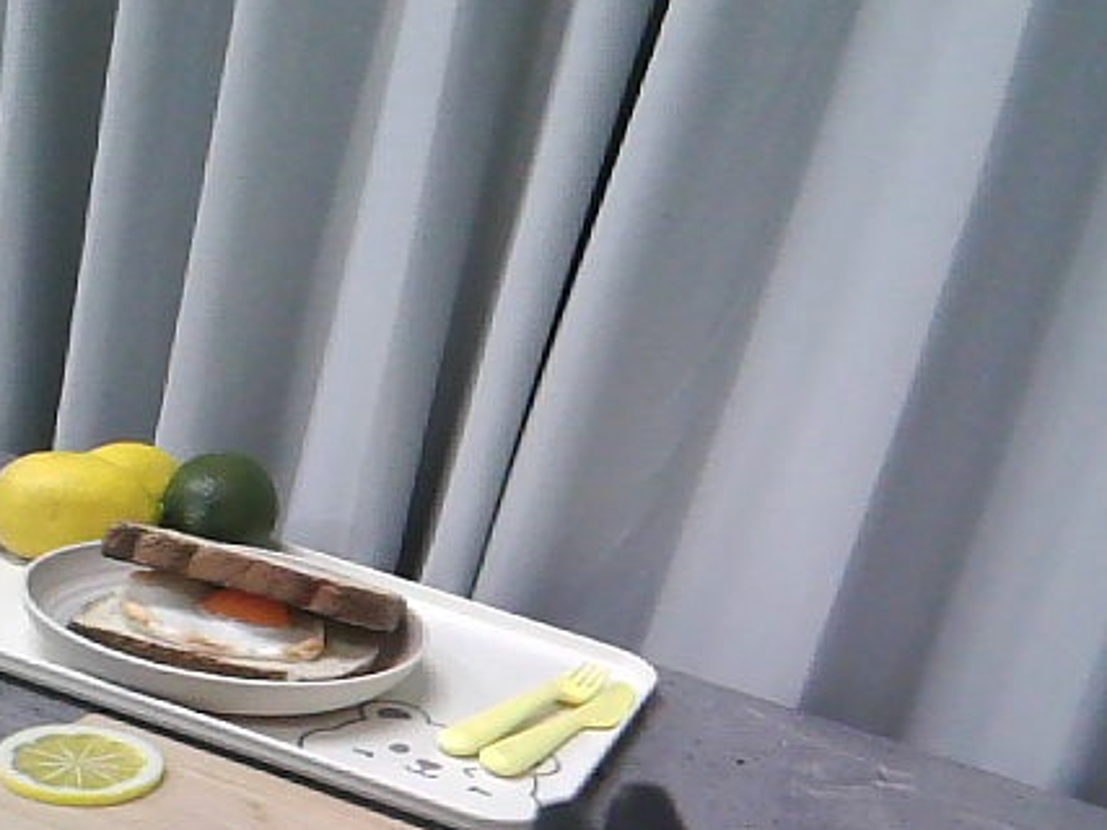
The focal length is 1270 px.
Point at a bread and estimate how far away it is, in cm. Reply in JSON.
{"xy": [244, 569], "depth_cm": 61.8}
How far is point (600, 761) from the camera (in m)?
0.621
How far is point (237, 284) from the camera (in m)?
0.864
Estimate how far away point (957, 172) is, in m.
0.727
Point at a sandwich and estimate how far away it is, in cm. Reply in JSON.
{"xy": [211, 608], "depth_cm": 62.6}
